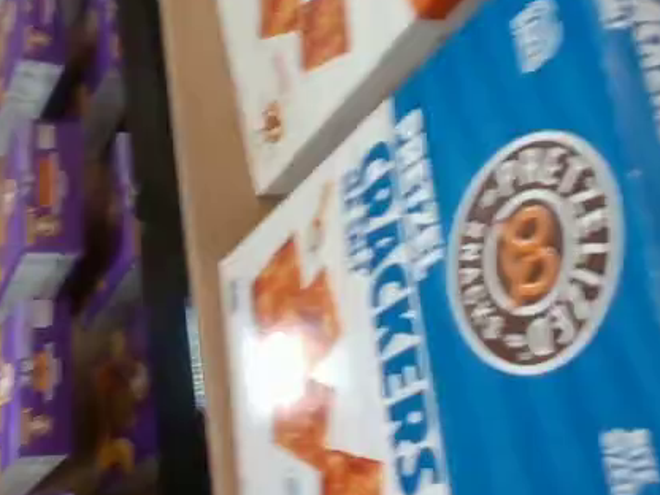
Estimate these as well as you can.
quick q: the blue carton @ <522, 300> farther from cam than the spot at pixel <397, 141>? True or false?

False

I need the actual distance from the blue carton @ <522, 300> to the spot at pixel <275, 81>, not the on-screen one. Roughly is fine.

They're about 20 cm apart.

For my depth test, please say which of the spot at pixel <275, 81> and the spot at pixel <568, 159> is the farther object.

The spot at pixel <275, 81> is deeper.

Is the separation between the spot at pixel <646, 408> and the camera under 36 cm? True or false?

True

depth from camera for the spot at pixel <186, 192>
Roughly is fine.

The camera is 40 cm from the spot at pixel <186, 192>.

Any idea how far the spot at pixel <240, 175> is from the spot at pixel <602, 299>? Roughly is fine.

My estimate is 24 cm.

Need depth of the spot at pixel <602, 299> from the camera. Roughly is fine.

That's 21 cm.

